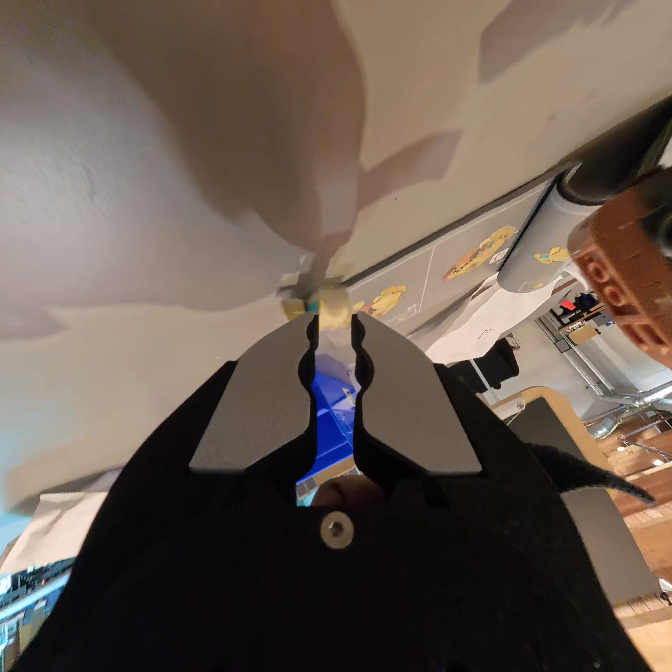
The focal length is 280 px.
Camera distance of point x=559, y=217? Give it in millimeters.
Point x=559, y=217 sits about 183 mm away.
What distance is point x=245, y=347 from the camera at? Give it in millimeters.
Point x=245, y=347 sits about 202 mm away.
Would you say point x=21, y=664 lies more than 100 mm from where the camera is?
no
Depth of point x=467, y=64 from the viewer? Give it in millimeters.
Roughly 98 mm from the viewpoint.
